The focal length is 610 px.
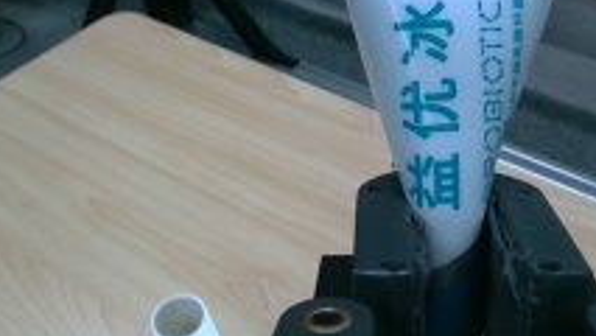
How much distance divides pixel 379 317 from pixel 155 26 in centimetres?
55.1

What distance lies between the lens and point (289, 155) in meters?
0.456

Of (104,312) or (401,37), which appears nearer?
(401,37)

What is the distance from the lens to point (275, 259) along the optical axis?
0.391 m

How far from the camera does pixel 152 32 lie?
1.902 feet

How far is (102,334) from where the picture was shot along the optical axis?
363mm

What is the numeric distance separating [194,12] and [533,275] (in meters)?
1.735

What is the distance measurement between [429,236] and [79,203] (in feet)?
1.271

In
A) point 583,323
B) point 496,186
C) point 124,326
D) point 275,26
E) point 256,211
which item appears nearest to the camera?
point 583,323

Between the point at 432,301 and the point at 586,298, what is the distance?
0.024 metres

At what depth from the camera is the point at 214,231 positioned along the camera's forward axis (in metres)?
0.412

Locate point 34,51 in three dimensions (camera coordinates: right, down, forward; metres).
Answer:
(-0.647, -0.289, 1.644)

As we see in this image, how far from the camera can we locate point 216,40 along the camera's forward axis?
1.651 metres

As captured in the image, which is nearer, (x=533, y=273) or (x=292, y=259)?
(x=533, y=273)

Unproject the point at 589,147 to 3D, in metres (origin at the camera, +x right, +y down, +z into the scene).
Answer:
(0.646, -0.047, 1.274)

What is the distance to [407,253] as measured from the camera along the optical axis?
0.253 ft

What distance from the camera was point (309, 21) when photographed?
1683mm
